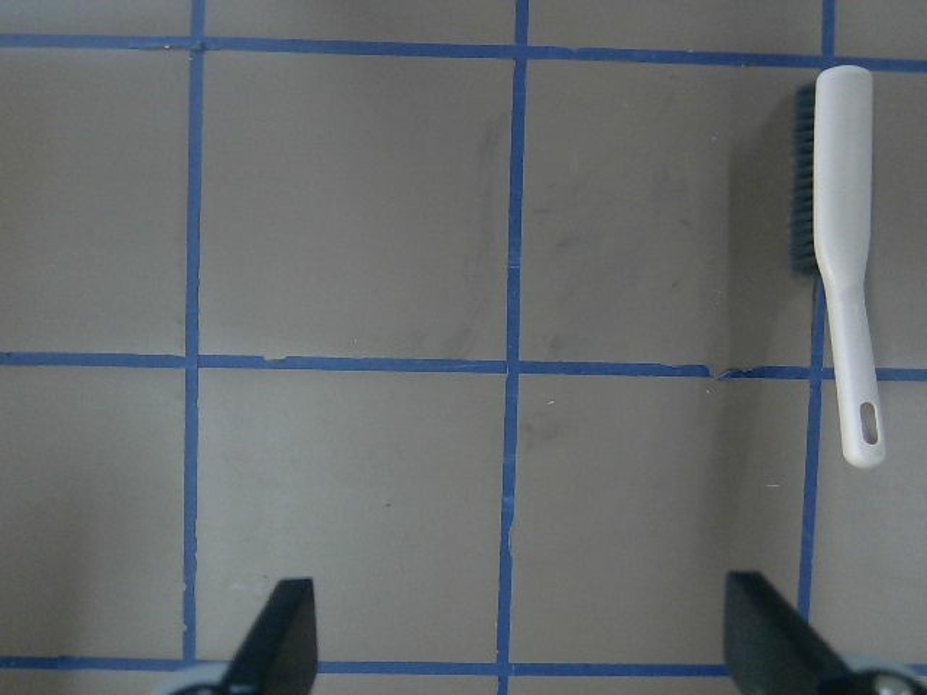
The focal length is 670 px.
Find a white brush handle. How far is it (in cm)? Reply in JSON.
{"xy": [845, 87], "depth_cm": 45.6}
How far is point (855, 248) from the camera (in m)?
0.461
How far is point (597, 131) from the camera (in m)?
0.504
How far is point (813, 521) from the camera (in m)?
0.524
